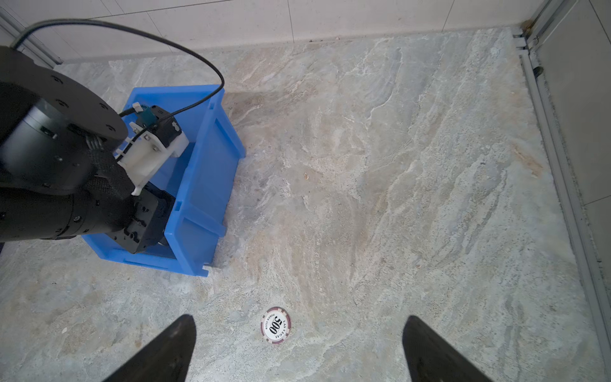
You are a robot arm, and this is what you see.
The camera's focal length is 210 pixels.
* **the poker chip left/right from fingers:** left 34 mm
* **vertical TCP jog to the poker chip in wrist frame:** down 177 mm
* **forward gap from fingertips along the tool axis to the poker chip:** 124 mm
